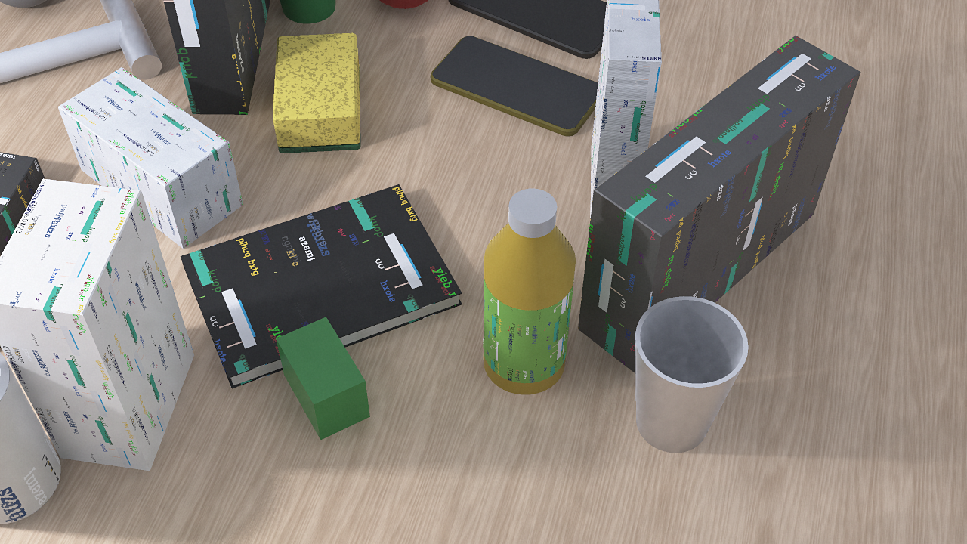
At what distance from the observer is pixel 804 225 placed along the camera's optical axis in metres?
0.944

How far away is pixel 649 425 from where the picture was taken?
79.4 cm

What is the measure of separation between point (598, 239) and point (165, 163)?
13.25 inches

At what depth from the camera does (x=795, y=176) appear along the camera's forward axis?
859mm

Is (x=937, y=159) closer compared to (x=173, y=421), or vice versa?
(x=173, y=421)

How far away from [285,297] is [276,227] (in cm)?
7.1

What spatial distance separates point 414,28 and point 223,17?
0.704ft

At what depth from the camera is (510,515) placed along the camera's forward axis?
0.780 metres

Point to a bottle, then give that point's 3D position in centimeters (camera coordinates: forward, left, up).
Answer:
(527,297), at (75.2, -2.8, -1.6)

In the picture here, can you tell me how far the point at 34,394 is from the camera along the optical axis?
0.742 meters

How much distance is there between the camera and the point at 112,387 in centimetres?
72.0

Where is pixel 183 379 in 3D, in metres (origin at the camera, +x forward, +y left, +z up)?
(0.843, 0.215, -0.077)

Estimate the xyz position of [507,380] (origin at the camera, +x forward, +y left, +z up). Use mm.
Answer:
(831, -17, -77)

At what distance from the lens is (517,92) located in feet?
3.378

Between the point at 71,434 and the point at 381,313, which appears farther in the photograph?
the point at 381,313

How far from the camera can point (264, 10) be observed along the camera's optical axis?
1.090 m

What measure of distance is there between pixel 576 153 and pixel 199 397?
37.4 centimetres

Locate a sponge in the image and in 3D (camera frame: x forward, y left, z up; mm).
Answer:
(316, 93), at (980, 139, 149)

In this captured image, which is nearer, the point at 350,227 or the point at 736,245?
the point at 736,245
